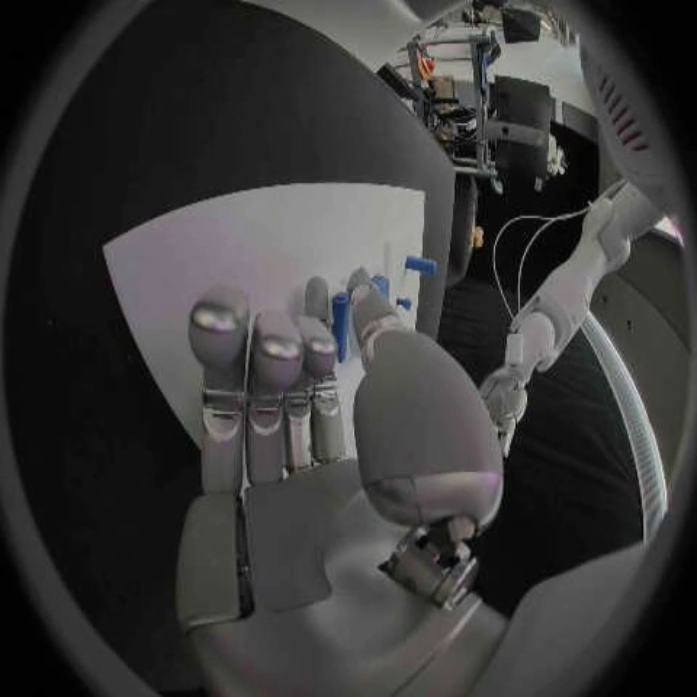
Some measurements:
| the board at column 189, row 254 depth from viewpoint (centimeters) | 7.4 |
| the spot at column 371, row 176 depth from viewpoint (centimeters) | 16.6 |
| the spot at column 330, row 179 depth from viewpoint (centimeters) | 13.0 |
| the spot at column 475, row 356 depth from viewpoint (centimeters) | 132.4 |
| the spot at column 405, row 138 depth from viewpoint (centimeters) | 20.2 |
